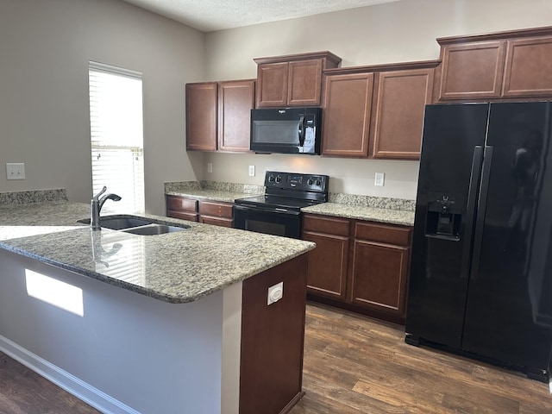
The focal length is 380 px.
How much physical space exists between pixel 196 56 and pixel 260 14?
3.32 ft

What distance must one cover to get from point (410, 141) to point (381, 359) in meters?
1.67

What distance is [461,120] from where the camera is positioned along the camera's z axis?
7.96ft

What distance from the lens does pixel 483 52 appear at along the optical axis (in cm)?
262

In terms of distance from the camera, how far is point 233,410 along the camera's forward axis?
5.16ft

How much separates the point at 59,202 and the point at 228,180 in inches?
72.7

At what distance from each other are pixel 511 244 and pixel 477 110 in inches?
34.0

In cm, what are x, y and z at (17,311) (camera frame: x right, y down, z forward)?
(-157, 64, 228)

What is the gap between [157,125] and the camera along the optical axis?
398cm

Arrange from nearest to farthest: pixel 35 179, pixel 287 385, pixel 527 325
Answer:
pixel 287 385, pixel 527 325, pixel 35 179

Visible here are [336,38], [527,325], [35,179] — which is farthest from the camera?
[336,38]

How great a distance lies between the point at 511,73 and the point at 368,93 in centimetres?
102

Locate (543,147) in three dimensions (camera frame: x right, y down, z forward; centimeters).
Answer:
(157, -35, 221)

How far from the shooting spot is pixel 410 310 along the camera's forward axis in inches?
109

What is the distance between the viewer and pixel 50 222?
2.30 metres

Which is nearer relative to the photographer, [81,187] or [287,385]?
[287,385]

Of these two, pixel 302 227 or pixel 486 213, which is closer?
pixel 486 213

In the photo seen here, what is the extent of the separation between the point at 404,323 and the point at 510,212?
48.3 inches

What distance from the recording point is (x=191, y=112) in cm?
425

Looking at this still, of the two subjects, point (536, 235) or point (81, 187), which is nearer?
point (536, 235)

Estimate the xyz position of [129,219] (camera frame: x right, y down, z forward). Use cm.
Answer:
(-101, 9, 259)

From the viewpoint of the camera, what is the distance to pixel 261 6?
3471mm

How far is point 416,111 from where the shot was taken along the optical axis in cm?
297
